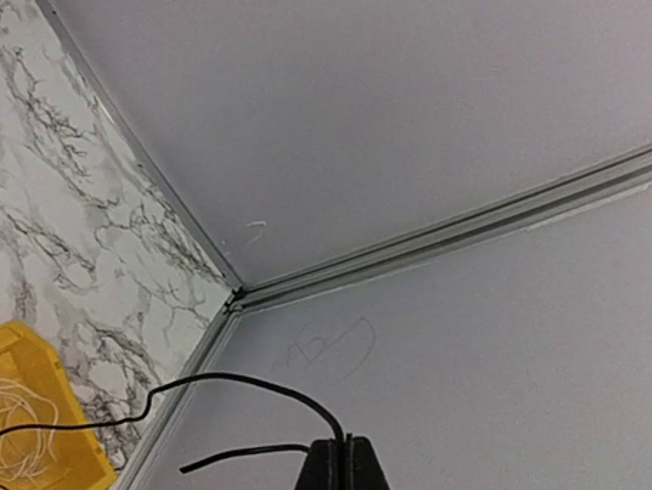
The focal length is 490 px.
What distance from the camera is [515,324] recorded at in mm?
452

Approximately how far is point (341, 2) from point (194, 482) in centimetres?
56.7

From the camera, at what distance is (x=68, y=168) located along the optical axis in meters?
0.555

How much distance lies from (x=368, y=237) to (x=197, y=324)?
0.880 feet

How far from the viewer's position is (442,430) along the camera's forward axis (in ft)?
1.319

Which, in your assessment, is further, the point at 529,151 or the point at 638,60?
the point at 529,151

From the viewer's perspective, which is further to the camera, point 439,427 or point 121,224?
point 121,224

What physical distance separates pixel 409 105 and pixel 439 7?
12.2 centimetres

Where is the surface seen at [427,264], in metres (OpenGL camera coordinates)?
(0.130, -0.025, -0.625)

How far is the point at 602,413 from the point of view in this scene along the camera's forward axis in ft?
1.045

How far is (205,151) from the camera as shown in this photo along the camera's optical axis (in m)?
0.666

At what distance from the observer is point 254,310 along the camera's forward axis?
0.775 m

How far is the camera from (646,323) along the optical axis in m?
0.354

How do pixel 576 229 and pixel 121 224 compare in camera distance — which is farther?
pixel 121 224

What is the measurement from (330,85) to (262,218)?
0.228 metres

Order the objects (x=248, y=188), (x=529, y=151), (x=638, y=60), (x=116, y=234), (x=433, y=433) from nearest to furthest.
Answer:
(x=433, y=433)
(x=638, y=60)
(x=529, y=151)
(x=116, y=234)
(x=248, y=188)

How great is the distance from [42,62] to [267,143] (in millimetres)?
330

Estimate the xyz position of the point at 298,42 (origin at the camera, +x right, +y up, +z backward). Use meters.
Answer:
(-0.033, 0.238, -0.547)

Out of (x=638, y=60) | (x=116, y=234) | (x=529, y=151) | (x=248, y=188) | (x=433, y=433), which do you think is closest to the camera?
(x=433, y=433)

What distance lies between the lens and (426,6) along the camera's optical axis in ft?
1.598

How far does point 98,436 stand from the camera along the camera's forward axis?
18.98 inches

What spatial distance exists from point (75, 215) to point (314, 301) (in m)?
0.348

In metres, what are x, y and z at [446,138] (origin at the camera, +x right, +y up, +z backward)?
(0.144, 0.127, -0.570)
